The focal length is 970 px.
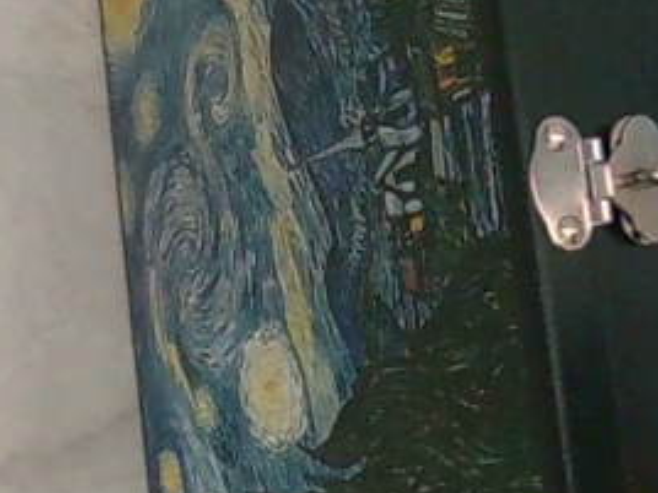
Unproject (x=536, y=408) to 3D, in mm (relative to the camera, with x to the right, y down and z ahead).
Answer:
(34, 27, 171)

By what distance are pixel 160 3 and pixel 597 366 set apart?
6.73 inches

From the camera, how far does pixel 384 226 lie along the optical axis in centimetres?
20.1

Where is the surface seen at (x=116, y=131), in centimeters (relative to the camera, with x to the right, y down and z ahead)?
(-7.0, -3.8, 31.4)

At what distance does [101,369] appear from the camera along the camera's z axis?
0.31 meters

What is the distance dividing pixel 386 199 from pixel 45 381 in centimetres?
15.0

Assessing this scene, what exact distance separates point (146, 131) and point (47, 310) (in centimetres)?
6.6

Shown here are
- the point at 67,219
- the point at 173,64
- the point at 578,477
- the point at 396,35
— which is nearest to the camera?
the point at 578,477

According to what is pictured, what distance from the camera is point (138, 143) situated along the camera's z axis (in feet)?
0.98

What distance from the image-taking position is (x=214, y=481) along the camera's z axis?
26.9 cm

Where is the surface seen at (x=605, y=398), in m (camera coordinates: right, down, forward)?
(0.046, 0.026, 0.175)

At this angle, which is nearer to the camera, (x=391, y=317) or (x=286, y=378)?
(x=391, y=317)

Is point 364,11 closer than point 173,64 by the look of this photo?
Yes

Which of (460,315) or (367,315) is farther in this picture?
(367,315)

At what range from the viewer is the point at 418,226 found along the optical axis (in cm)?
19.2

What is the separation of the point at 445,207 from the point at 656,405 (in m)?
0.05

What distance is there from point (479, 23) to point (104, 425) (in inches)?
7.46

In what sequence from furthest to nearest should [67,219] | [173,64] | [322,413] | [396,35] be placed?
[67,219], [173,64], [322,413], [396,35]

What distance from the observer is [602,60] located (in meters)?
0.19

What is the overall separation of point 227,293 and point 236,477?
49 millimetres

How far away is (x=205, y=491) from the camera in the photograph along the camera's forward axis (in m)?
0.27

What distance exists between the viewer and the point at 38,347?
0.976 feet

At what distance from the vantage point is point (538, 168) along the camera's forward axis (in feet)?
0.57
